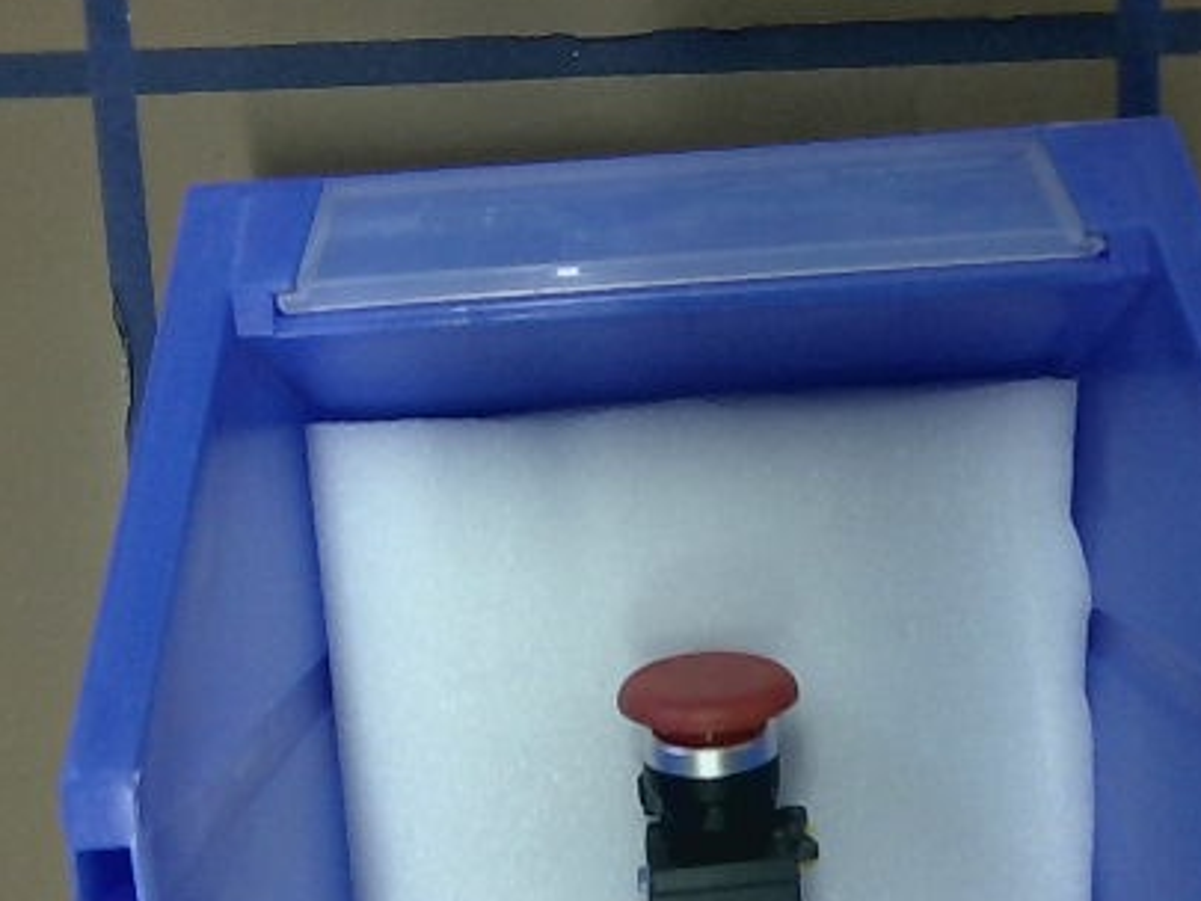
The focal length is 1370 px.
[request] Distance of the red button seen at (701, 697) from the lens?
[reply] 27.7 cm.
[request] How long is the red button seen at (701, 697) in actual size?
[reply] 3.6 cm.
